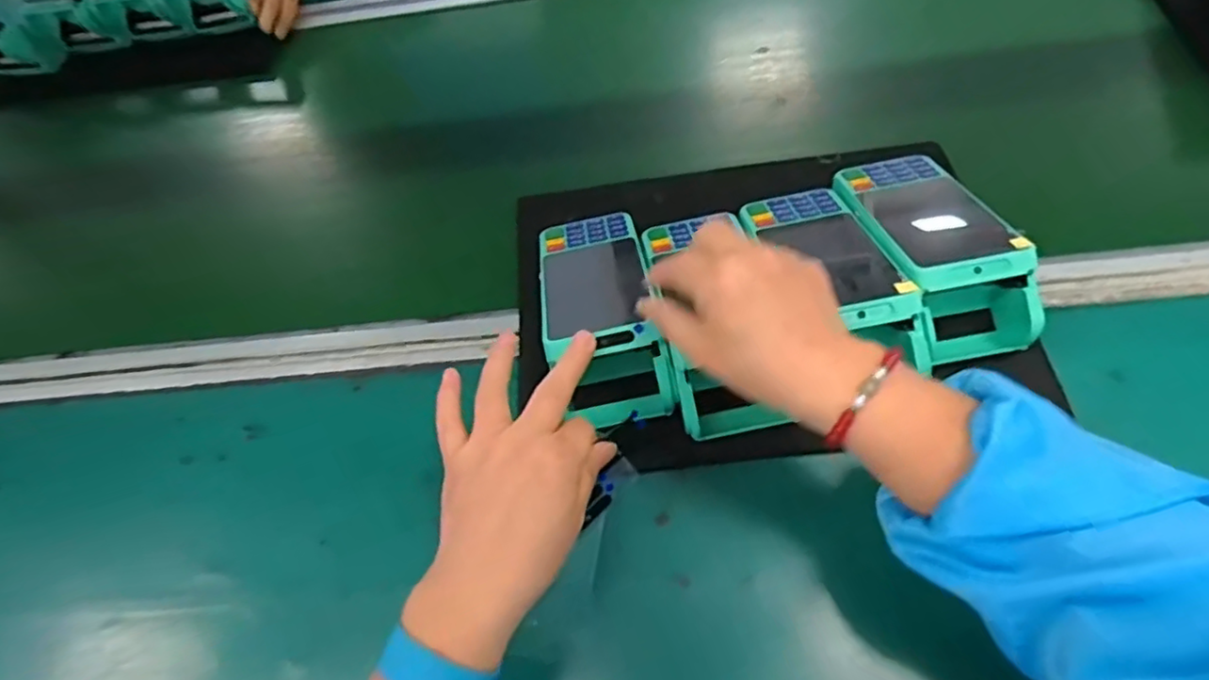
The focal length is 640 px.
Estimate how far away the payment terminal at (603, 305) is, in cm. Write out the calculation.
Edges: (570, 221), (619, 424)
Actual size ≈ 14.6 cm
Size in the image = sqrt((619 - 570)^2 + (424 - 221)^2) = 209 px
Depth = focal length * actual size / size in the image = 640 * 14.6 / 209 = 44.7 cm
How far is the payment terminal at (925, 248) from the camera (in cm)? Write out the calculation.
Edges: (896, 157), (1008, 353)
Actual size ≈ 15.1 cm
Size in the image = sqrt((1008 - 896)^2 + (353 - 157)^2) = 226 px
Depth = focal length * actual size / size in the image = 640 * 15.1 / 226 = 42.8 cm
